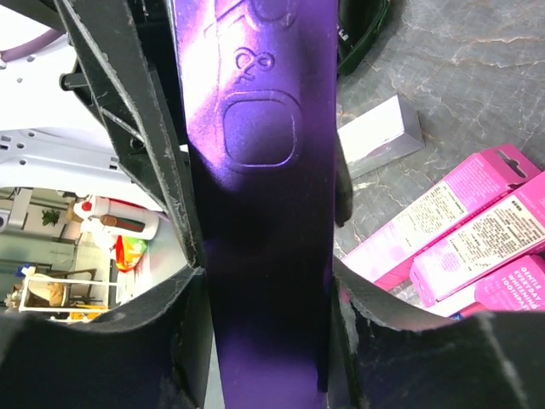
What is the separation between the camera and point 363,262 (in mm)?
305

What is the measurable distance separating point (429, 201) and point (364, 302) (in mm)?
214

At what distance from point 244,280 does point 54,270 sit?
5242mm

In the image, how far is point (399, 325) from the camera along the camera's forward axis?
63mm

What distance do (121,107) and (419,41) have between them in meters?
0.342

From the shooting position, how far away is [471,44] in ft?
0.998

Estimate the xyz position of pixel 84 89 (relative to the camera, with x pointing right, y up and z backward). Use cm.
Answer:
(-12.7, 7.9, -22.5)

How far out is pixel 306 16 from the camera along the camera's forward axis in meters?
0.078

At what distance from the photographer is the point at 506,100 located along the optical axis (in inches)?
10.62

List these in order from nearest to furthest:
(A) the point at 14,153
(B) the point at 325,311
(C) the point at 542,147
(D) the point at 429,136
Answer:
1. (B) the point at 325,311
2. (C) the point at 542,147
3. (D) the point at 429,136
4. (A) the point at 14,153

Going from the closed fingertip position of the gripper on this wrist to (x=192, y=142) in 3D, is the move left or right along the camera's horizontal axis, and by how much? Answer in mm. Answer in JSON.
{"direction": "left", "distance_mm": 19}

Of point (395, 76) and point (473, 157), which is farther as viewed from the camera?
point (395, 76)

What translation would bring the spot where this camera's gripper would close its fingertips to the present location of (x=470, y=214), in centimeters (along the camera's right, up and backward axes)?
(14.8, 1.4, -9.2)

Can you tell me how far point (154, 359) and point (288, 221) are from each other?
0.049m

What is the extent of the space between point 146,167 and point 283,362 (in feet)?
0.275

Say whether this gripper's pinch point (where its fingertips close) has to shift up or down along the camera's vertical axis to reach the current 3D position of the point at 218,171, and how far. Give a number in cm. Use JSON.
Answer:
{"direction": "up", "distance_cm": 3.0}

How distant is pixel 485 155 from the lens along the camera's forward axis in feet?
0.802

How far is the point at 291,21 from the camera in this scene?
79 mm

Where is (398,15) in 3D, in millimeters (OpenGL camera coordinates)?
(148, 220, -383)

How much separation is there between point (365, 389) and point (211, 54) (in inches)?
3.33

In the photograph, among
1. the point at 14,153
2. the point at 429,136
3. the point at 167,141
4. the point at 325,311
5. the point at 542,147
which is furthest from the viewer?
the point at 14,153

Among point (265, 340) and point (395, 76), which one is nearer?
point (265, 340)

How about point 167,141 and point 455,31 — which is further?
point 455,31

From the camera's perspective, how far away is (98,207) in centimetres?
76.3

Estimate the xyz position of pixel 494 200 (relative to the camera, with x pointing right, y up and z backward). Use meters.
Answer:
(0.158, 0.003, -0.233)

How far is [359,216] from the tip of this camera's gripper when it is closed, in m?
0.235

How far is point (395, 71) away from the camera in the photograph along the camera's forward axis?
0.368m
